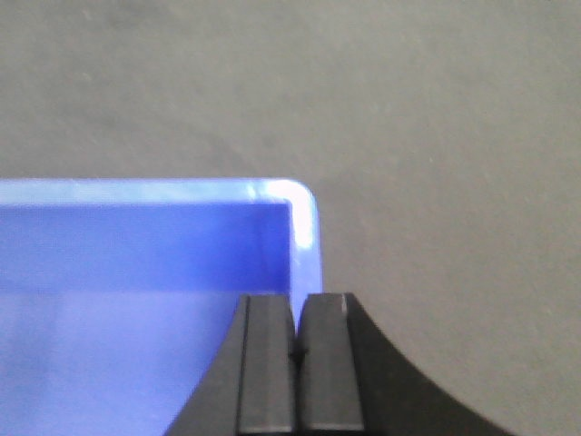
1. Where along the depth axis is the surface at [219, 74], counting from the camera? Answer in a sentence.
The estimated depth of the surface at [219, 74] from the camera is 574 millimeters.
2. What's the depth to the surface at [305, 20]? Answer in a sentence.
The surface at [305, 20] lies at roughly 628 millimeters from the camera.
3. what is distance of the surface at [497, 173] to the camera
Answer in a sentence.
The distance from the camera to the surface at [497, 173] is 479 millimeters.
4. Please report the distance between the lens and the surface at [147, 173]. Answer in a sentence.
As far as I can tell, the surface at [147, 173] is 481 millimeters from the camera.
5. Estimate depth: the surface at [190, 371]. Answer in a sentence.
In camera coordinates, the surface at [190, 371] has a depth of 362 millimeters.
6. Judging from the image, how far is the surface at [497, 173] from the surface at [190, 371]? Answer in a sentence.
The surface at [190, 371] lies at a distance from the surface at [497, 173] of about 363 millimeters.
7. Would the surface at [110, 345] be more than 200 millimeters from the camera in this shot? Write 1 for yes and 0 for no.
1
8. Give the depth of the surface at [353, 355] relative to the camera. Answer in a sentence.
From the lens, the surface at [353, 355] is about 88 millimeters away.
